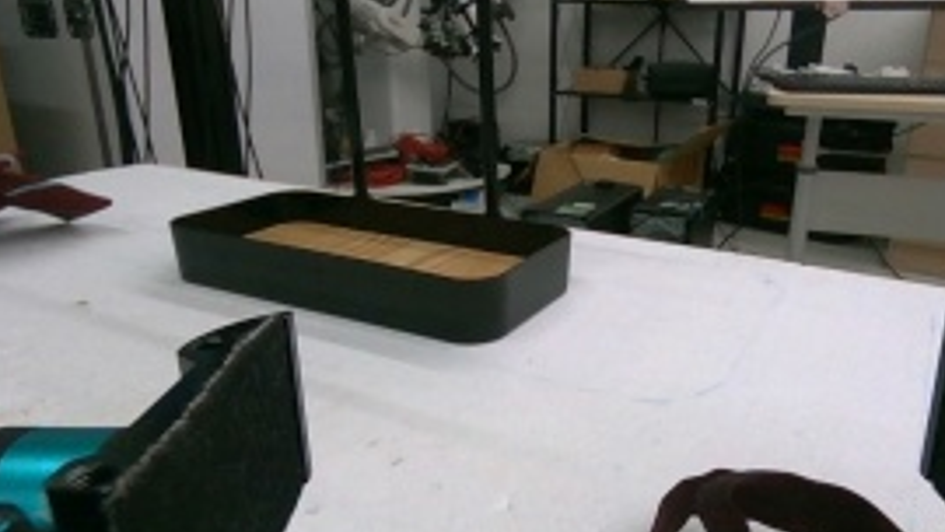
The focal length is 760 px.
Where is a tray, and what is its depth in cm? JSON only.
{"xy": [404, 292], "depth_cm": 33.3}
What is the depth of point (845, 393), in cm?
29.0
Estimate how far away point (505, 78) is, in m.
3.447
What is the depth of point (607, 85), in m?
3.103
